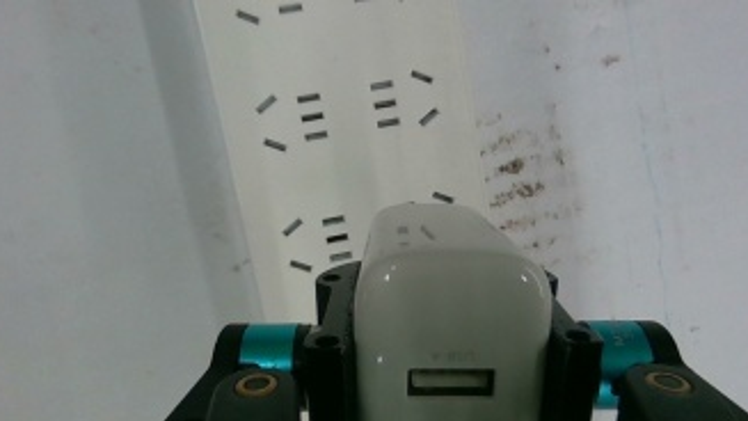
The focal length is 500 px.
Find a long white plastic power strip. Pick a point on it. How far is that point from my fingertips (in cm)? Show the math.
Where the fingertips would meet: pixel (418, 303), depth: about 11.2 cm
Long white plastic power strip: pixel (341, 83), depth: about 16.8 cm
Forward = object depth - fingertip depth = 16.8 - 11.2 = 5.6 cm
Right of the fingertips: about -2.1 cm
Down from the fingertips: about -7.1 cm
Total distance = sqrt(forward^2 + right^2 + down^2) = sqrt(5.6^2 + (-2.1)^2 + (-7.1)^2) = 9.3 cm
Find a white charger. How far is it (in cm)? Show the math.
Location: (451, 314)
Edge pixels: (357, 371), (540, 371)
Apparent size = 540 - 357 = 183 px
Physical size: about 2.9 cm
Depth = focal length * physical size / apparent size = 500 * 2.9 / 183 = 7.9 cm
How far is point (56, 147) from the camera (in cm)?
18.7
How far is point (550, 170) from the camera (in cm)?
20.7
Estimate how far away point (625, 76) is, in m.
0.21
